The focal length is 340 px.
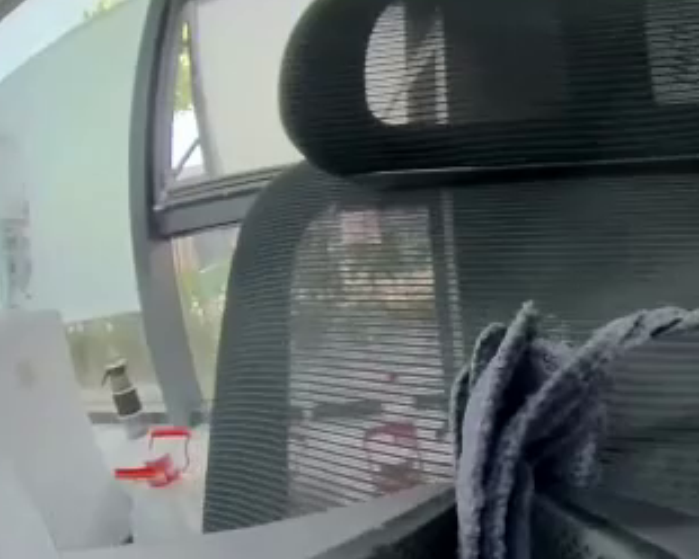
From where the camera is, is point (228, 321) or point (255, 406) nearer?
point (255, 406)

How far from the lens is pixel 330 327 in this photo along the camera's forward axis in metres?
0.228

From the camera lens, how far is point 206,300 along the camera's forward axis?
125.9 cm

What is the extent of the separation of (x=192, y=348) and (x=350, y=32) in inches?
51.17

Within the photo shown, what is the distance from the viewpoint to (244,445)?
0.222 metres

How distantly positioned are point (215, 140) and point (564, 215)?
1321 millimetres

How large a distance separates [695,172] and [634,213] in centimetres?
3.7

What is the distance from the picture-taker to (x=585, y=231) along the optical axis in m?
0.133

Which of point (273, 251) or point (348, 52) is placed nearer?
point (348, 52)

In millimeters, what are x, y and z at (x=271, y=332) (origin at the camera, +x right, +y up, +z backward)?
(-55, -36, -252)

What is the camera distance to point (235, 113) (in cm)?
121.2

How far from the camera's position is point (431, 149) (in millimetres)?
182

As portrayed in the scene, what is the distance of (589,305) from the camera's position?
0.126 metres

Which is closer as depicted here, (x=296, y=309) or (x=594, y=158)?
(x=594, y=158)

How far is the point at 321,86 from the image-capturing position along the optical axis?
196 mm

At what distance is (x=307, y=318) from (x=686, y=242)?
226 millimetres

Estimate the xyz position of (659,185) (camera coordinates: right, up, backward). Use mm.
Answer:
(134, 49, -110)

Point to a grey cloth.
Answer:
(524, 411)
